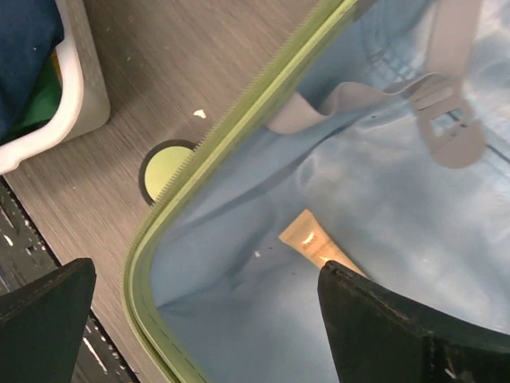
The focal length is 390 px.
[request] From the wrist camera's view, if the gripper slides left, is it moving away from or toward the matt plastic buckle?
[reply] away from
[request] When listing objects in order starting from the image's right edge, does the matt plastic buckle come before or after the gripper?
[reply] before
